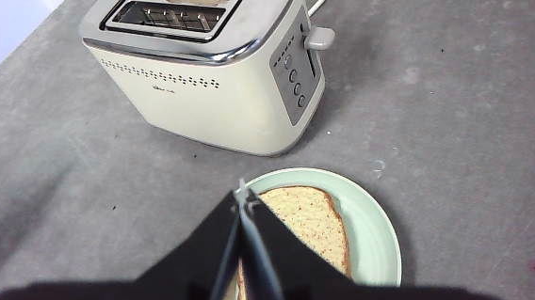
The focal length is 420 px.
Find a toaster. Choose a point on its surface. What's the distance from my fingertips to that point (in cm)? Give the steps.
Where the fingertips would meet: pixel (245, 220), depth ≈ 12.3 cm
Toaster: pixel (218, 72), depth ≈ 39.8 cm
Ahead = object depth − fingertip depth = 39.8 − 12.3 = 27.5 cm
Right of the fingertips ≈ -2.3 cm
Down from the fingertips ≈ -7.3 cm
Total distance = √(ahead² + right² + down²) = √(27.5² + (-2.3)² + (-7.3)²) = 28.5 cm
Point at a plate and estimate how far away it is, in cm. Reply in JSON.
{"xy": [376, 259], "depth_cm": 40.3}
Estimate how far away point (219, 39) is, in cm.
39.7
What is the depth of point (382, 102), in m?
0.52
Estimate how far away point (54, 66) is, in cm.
80.8
